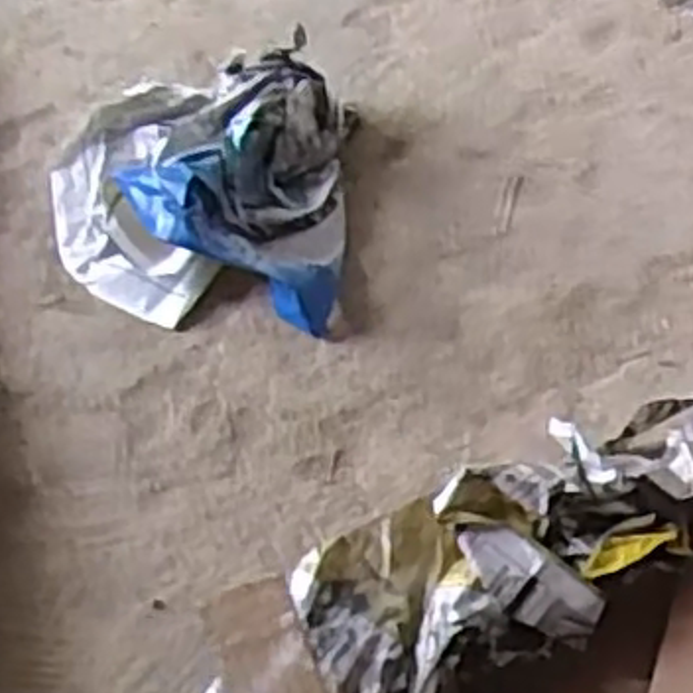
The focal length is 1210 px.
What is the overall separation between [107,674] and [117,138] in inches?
15.09

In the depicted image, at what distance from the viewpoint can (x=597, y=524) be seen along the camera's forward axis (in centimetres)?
60.0

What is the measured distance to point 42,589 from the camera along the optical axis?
663 mm

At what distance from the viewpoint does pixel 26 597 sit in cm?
66.0

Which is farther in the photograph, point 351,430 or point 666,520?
point 351,430

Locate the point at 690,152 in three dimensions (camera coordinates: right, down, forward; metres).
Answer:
(0.231, -0.130, 0.806)

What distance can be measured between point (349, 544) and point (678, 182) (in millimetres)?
349

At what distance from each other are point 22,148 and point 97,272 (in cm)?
13.2

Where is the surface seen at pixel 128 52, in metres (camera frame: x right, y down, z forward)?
(-0.158, -0.214, 0.910)

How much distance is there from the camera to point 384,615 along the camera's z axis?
23.55 inches

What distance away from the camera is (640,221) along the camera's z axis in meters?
0.775

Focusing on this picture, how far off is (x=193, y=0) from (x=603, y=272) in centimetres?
38.7

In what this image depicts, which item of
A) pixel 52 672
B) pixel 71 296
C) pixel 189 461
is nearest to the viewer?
pixel 52 672

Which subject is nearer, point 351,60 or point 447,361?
point 447,361

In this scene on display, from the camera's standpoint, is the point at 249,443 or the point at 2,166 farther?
the point at 2,166

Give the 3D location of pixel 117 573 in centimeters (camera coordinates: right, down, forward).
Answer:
(-12.5, 12.5, 66.5)

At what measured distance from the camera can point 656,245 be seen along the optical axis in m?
0.761

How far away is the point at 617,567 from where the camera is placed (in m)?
0.572

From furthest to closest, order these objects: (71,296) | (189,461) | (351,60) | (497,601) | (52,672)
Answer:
(351,60) → (71,296) → (189,461) → (52,672) → (497,601)

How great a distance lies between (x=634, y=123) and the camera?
0.826 metres

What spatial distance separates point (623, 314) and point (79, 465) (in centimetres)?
33.6

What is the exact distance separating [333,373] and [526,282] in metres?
0.137

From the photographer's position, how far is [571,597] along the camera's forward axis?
1.862 ft
